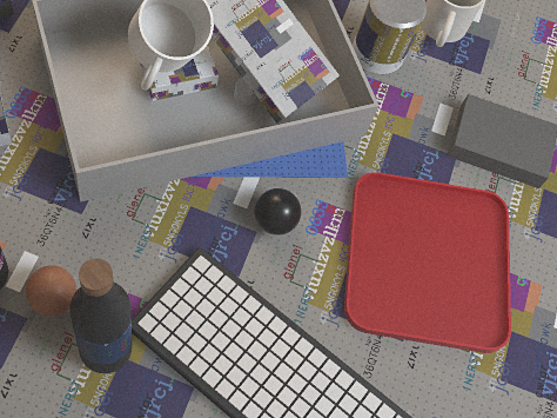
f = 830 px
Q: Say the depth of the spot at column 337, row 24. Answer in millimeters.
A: 1091 mm
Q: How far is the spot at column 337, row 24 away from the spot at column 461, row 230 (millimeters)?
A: 308 mm
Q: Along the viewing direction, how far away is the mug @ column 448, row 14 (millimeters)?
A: 1137 mm
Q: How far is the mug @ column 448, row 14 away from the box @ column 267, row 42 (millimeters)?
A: 268 mm
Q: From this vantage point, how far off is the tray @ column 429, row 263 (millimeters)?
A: 1040 mm
